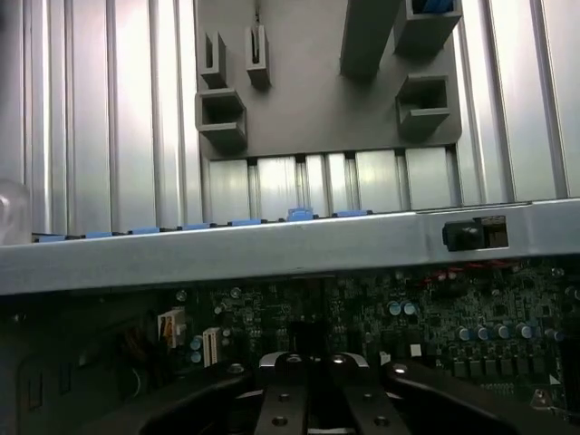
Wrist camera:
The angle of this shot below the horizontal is 82 degrees.
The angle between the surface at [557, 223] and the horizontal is 1 degree.
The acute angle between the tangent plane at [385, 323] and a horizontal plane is 1 degree.
